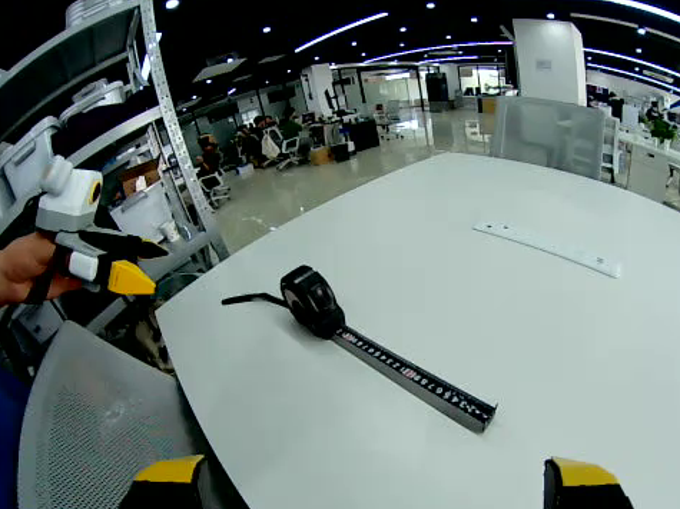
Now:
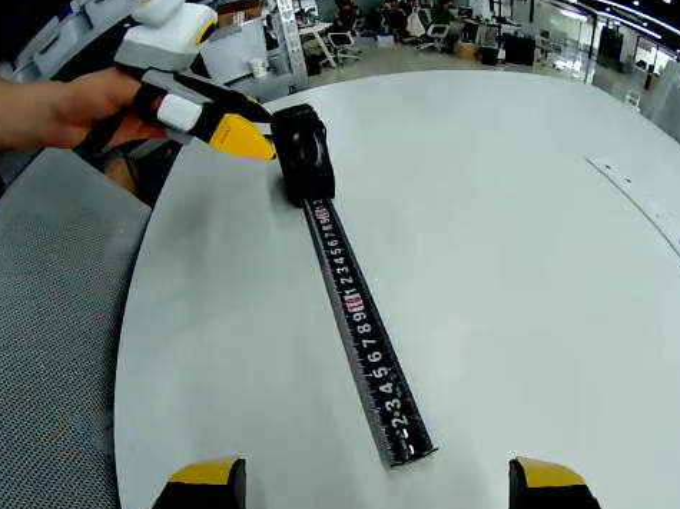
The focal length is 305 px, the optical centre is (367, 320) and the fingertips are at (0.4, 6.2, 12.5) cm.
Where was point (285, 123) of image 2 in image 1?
[292, 286]
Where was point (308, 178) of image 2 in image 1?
[322, 318]
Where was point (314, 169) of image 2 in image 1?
[328, 312]
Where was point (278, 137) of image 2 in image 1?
[294, 296]
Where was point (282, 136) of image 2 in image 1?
[297, 295]
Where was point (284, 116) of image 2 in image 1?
[289, 281]
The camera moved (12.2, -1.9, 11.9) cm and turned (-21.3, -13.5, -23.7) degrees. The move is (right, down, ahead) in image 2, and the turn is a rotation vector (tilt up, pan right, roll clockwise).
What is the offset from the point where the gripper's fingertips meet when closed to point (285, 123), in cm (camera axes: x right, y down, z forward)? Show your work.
Match in image 1: (292, 286)
Lens distortion: too large to triangulate
Estimated depth ≈ 21.7 cm
Right of the camera ≈ -7.1 cm
Down from the camera ≈ -17.1 cm
Offset = (right, down, depth) - fingertips = (-7.1, -17.1, 21.7) - (0.4, 6.2, 12.5) = (-7.5, -23.3, 9.2) cm
Between the fingers? no
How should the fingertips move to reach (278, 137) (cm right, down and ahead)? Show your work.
Match in image 1: (294, 296)
Lens distortion: too large to triangulate
Estimated depth ≈ 22.5 cm
Right of the camera ≈ -7.8 cm
Down from the camera ≈ -16.1 cm
Offset = (right, down, depth) - fingertips = (-7.8, -16.1, 22.5) - (0.4, 6.2, 12.5) = (-8.2, -22.3, 10.0) cm
Between the fingers? no
